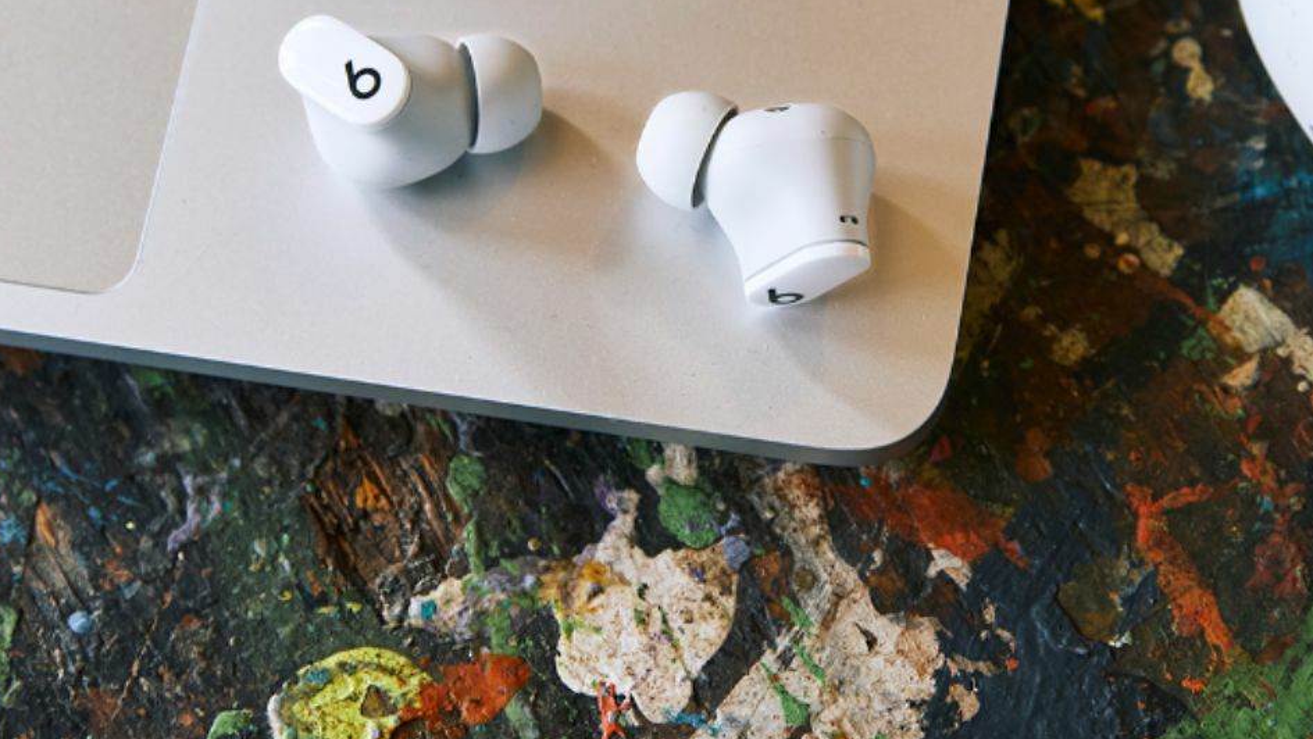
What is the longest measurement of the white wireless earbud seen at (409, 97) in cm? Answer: 2.7 centimeters, roughly.
